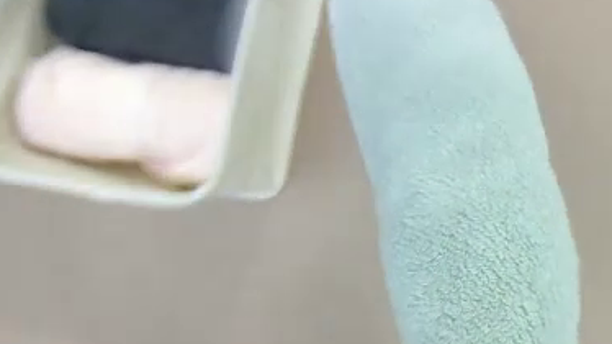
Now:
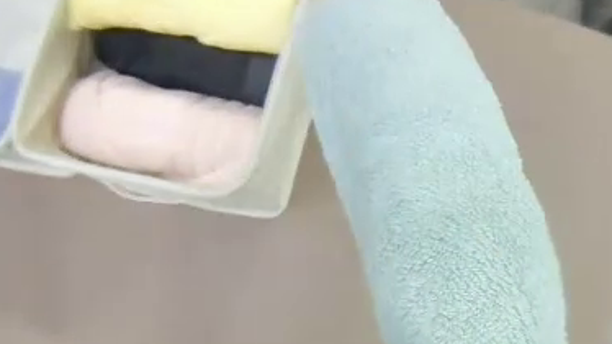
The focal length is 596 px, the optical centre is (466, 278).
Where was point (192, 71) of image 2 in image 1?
[154, 41]
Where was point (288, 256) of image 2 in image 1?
[288, 240]
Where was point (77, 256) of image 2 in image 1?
[60, 251]
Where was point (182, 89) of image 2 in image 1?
[148, 61]
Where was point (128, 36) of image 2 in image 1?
[81, 6]
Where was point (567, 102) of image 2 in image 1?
[609, 47]
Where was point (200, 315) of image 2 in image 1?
[195, 309]
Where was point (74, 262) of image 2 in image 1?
[57, 258]
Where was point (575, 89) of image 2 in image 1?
out of view
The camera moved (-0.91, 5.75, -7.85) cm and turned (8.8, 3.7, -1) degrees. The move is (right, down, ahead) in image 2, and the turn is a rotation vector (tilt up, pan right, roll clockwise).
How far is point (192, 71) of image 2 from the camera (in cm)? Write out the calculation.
Same point in image 1: (154, 41)
Lens distortion: too large to triangulate
Depth by eye ≈ 44.5 cm
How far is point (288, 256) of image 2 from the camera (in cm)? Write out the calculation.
Same point in image 1: (288, 240)
Lens distortion: small
Corrected for the turn = (288, 240) rotated by (-8.8, -3.7, 1) degrees = (245, 328)
Shift in y = 328 − 256 = 72 px
Pixels from centre = 328 − 278 = 50 px
Depth = (focal length × move down − pixels from centre × move ahead) / shift = (596 × 5.75 − 50 × (-7.85)) / 72 = (3427 − (-392.5)) / 72 = 3819.5 / 72 = 53.0 cm
